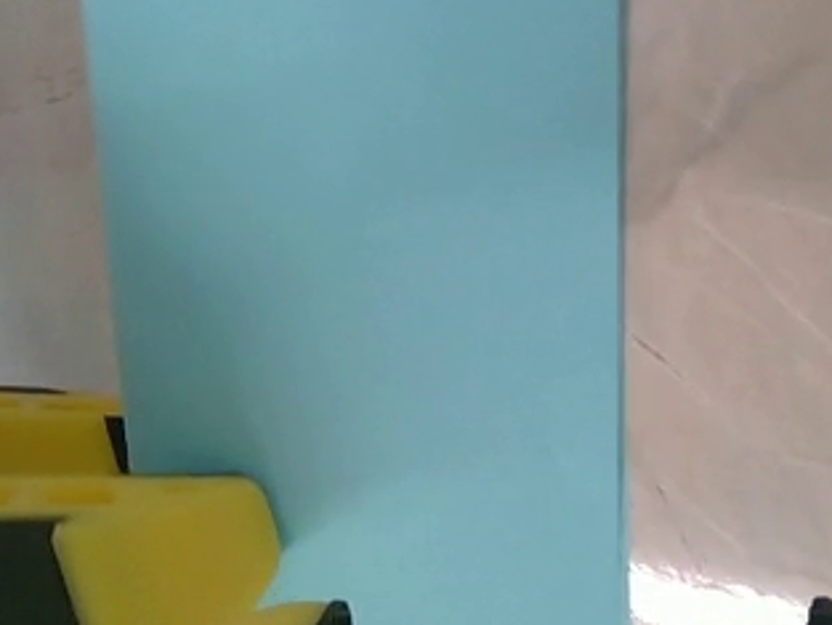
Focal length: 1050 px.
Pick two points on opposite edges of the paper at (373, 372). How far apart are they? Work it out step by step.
Real size ≈ 7.9 cm
Edge pixels: (122, 377), (619, 368)
Size in pixels = √((619 - 122)² + (377 - 368)²) = 497 px
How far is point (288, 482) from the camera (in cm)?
16.4
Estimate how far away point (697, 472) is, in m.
0.147
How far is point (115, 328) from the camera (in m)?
0.164
